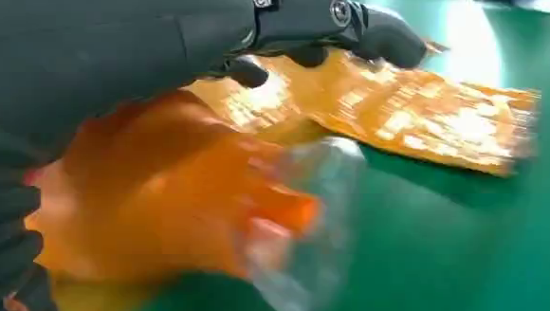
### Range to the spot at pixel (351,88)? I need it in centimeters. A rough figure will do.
30cm

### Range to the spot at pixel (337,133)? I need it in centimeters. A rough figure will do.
26cm

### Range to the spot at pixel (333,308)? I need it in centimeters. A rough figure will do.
14cm

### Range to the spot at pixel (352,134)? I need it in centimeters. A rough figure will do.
25cm

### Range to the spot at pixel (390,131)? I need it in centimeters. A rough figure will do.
25cm

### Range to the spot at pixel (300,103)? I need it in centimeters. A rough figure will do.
29cm

